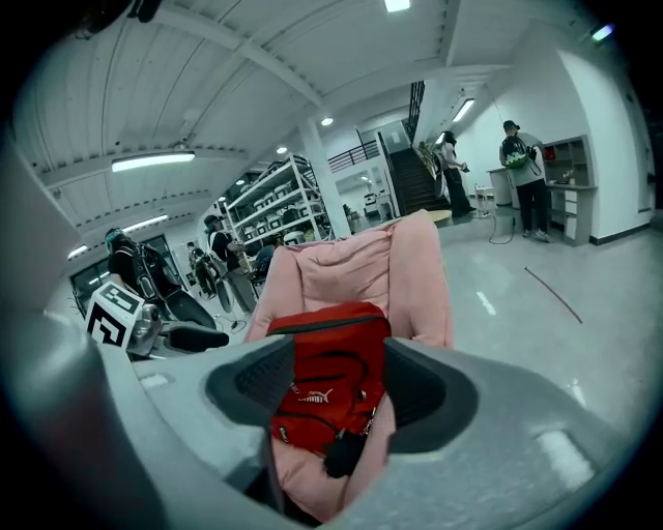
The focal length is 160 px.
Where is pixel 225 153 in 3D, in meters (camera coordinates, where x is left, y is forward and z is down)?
(2.155, 2.376, -2.161)

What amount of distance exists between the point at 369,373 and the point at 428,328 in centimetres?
16.4

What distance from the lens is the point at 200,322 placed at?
0.23 meters

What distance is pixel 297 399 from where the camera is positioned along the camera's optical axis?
303 mm

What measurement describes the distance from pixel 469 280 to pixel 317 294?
1.70 meters

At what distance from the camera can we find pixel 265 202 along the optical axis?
8.899 ft

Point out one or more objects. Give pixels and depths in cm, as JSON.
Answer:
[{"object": "red fabric backpack", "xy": [325, 378], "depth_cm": 30.9}]

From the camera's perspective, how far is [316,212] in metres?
2.45

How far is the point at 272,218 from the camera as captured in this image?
112.87 inches

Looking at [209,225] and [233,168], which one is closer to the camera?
[209,225]

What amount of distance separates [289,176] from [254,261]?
159.2 cm

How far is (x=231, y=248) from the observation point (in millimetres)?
1907

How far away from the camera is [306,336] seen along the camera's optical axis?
0.872 ft

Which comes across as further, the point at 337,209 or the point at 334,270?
the point at 337,209

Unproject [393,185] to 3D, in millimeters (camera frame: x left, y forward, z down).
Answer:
(-1606, 3843, -2067)

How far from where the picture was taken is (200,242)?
15.167 feet

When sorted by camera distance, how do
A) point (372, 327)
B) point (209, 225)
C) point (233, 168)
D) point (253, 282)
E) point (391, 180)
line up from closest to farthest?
point (372, 327) → point (209, 225) → point (253, 282) → point (233, 168) → point (391, 180)

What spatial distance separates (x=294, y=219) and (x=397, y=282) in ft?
8.38
